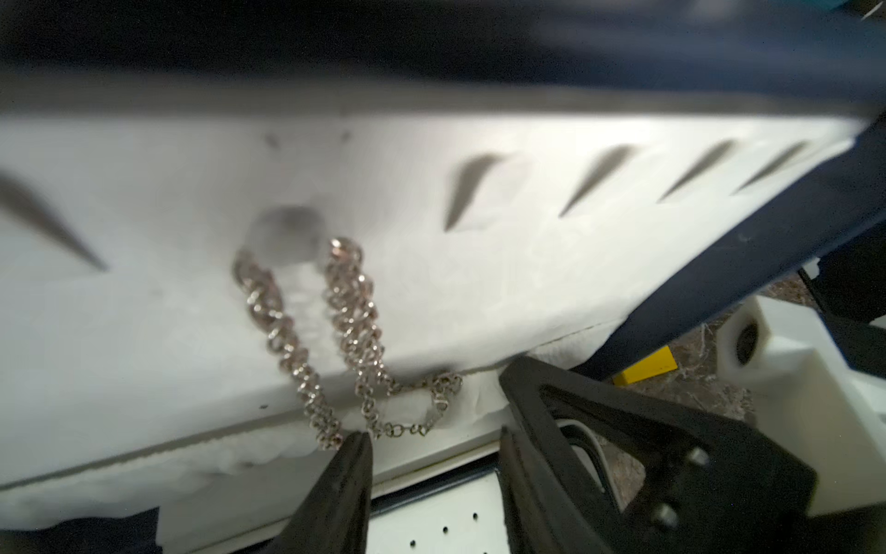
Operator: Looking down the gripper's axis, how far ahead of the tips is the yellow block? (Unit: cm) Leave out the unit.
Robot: 14.1
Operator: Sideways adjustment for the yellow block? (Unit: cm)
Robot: right 18.8
